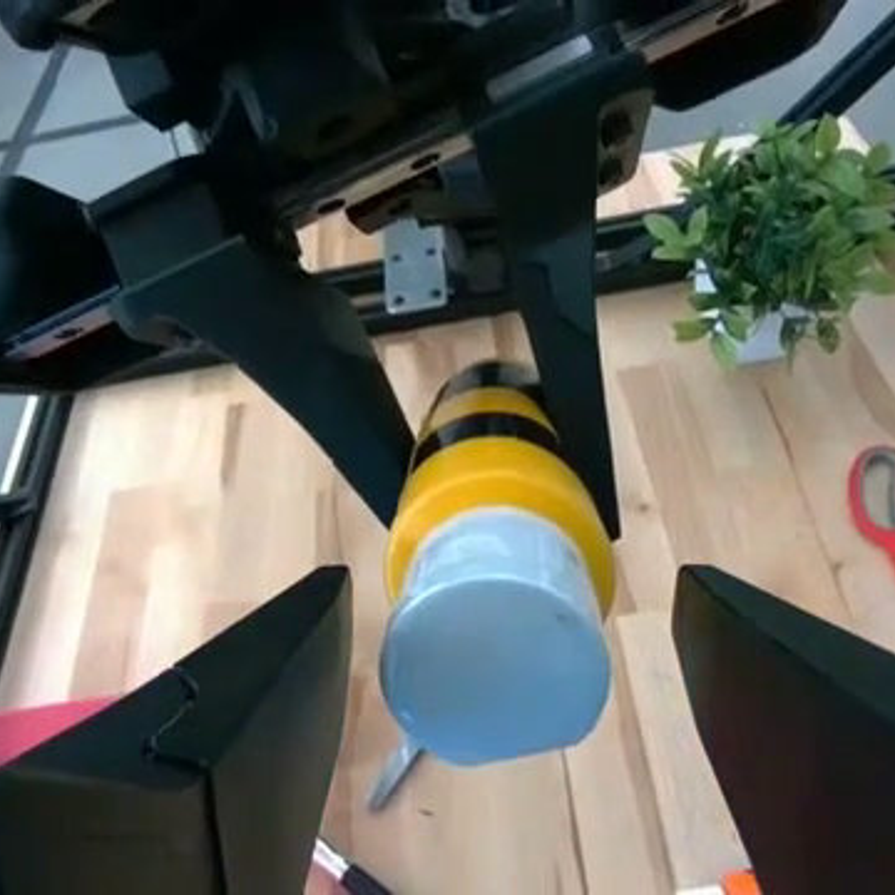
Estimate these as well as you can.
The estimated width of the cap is 0.026 m.
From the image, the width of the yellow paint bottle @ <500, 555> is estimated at 0.032 m.
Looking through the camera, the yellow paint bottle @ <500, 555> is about 0.098 m away.
